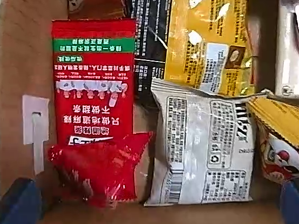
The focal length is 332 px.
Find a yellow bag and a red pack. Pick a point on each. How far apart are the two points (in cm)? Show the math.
Yellow bag: at (208, 2), depth: about 22.1 cm
Red pack: at (92, 88), depth: about 21.9 cm
Offset across the image: about 9.8 cm
Depth offset = 22.1 - 21.9 = 0.2 cm
Distance = sqrt(offset across the image^2 + depth offset^2) = sqrt(9.8^2 + 0.2^2) = 9.8 cm
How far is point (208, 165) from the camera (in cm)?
21.7
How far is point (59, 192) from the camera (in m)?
0.22
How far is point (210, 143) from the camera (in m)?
0.22
